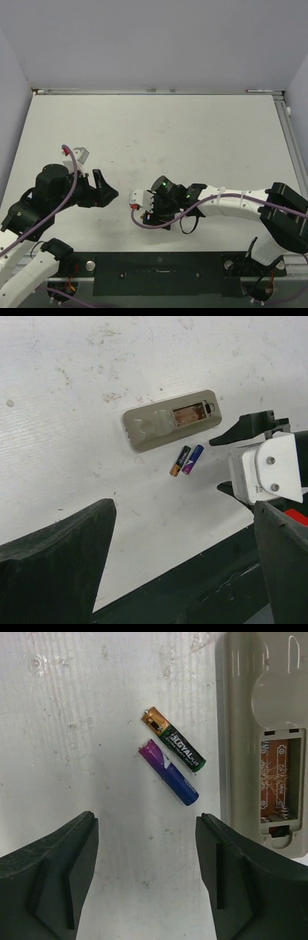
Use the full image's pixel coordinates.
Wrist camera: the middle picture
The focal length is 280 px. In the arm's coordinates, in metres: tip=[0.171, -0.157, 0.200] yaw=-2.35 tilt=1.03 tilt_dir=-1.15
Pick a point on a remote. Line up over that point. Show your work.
Remote: at (172, 419)
Spot straight below the gripper: (102, 492)
Offset right in the picture ~ 0.076 m
Offset up in the picture ~ 0.089 m
Picture right, in the arm's axes = (cos(yaw), sin(yaw)) = (cos(-2.35), sin(-2.35)) = (-0.703, -0.711)
Picture up, in the arm's axes = (-sin(yaw), cos(yaw)) = (0.711, -0.703)
Move = offset right * picture right + offset up * picture up = 0.076 * (-0.703, -0.711) + 0.089 * (0.711, -0.703) = (0.010, -0.117) m
Target = tip + move = (0.171, -0.157) + (0.010, -0.117) = (0.181, -0.274) m
Length of the move = sqrt(0.010**2 + (-0.117)**2) = 0.117 m
Already lined up (within 0.02 m)? 0.117 >= 0.02, so no
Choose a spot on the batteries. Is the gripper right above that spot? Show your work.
Batteries: at (193, 459)
Spot straight below the gripper: (102, 492)
Offset right in the picture ~ 0.114 m
Offset up in the picture ~ 0.044 m
Picture right, in the arm's axes = (cos(yaw), sin(yaw)) = (cos(-2.35), sin(-2.35)) = (-0.703, -0.711)
Picture up, in the arm's axes = (-sin(yaw), cos(yaw)) = (0.711, -0.703)
Move = offset right * picture right + offset up * picture up = 0.114 * (-0.703, -0.711) + 0.044 * (0.711, -0.703) = (-0.049, -0.112) m
Target = tip + move = (0.171, -0.157) + (-0.049, -0.112) = (0.122, -0.269) m
Length of the move = sqrt((-0.049)**2 + (-0.112)**2) = 0.122 m
Lined up (within 0.02 m)? 0.122 >= 0.02, so no
